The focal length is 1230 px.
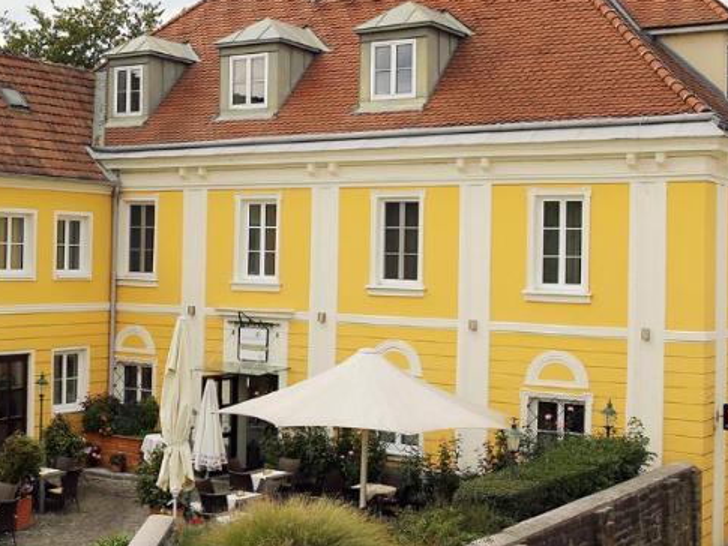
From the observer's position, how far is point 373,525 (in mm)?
13315

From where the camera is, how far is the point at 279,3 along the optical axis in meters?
26.9

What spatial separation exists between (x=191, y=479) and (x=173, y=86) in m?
11.7

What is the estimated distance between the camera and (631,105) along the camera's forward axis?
66.7 ft

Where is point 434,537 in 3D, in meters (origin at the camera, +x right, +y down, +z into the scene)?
(0.77, 3.00, 14.37)

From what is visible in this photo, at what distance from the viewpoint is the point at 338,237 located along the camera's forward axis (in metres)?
23.0

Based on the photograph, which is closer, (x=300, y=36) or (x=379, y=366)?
(x=379, y=366)

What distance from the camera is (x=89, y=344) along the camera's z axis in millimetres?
25285

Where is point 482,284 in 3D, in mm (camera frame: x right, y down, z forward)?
(1941, 189, 21553)

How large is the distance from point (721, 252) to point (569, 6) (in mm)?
5547

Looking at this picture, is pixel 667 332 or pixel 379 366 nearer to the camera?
pixel 379 366

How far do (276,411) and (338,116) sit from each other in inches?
337

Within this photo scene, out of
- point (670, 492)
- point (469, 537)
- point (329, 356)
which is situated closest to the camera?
point (469, 537)

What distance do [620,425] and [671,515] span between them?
2.12 m

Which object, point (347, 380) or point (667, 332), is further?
point (667, 332)

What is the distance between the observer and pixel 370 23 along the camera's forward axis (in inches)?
902

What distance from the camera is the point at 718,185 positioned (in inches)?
792

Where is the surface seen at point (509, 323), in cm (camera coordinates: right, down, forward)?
(235, 84, 2131)

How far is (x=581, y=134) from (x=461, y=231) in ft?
8.62

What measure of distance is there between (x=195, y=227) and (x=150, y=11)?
18.3 metres

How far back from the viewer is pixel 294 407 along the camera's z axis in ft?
53.3

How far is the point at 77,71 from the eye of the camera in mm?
27639

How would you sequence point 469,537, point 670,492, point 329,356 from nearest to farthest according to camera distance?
point 469,537 < point 670,492 < point 329,356
